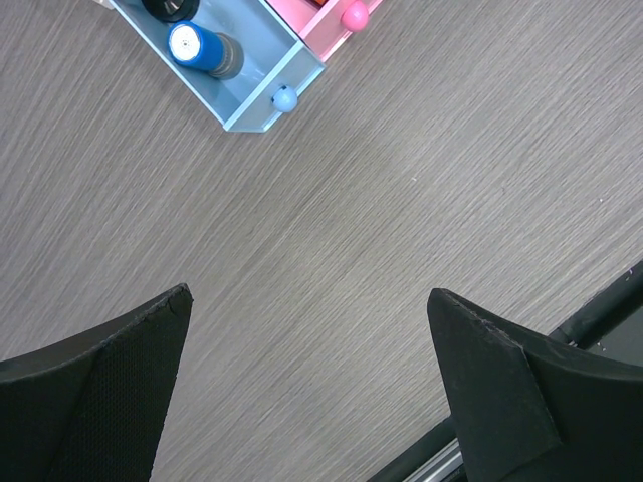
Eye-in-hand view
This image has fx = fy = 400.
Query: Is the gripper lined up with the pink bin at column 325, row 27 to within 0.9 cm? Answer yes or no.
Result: no
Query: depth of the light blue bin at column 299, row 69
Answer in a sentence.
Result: The camera depth at the light blue bin at column 299, row 69 is 27.5 cm.
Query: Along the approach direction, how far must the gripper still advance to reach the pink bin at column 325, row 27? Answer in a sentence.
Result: To be level with the pink bin at column 325, row 27, the gripper must still advance 19.1 cm.
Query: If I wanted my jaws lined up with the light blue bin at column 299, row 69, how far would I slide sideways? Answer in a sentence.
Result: Compared with the fingertips, the light blue bin at column 299, row 69 sits off to the side by 1.1 cm left.
